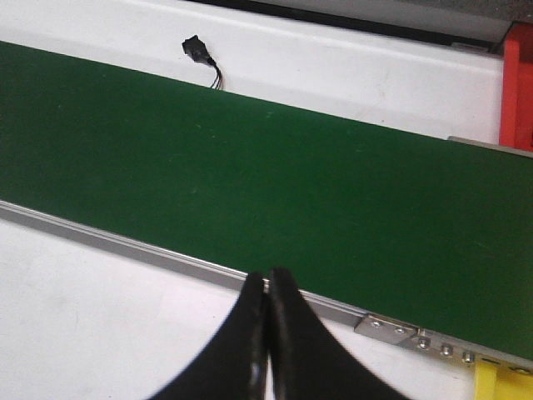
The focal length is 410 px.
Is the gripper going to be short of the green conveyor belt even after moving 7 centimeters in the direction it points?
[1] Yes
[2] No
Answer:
1
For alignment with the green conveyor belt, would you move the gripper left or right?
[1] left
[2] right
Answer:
2
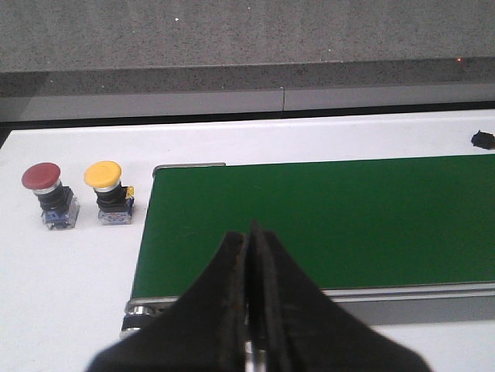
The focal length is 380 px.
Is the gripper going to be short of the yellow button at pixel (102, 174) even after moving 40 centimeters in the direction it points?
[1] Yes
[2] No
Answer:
2
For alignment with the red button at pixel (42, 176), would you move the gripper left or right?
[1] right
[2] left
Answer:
2
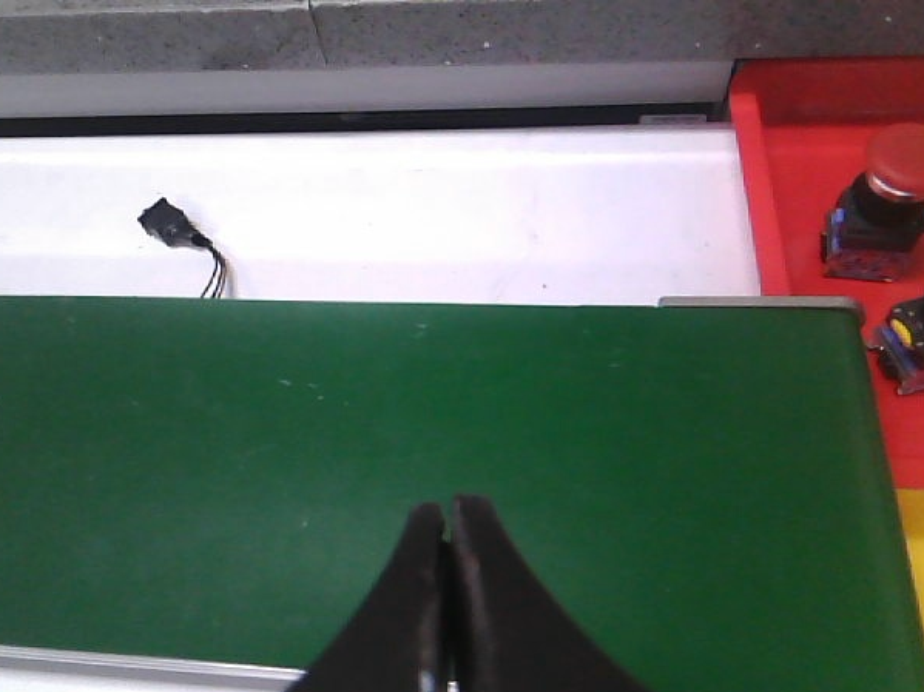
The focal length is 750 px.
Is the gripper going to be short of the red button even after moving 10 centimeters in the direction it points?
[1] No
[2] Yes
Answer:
2
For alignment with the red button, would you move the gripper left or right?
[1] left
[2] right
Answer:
2
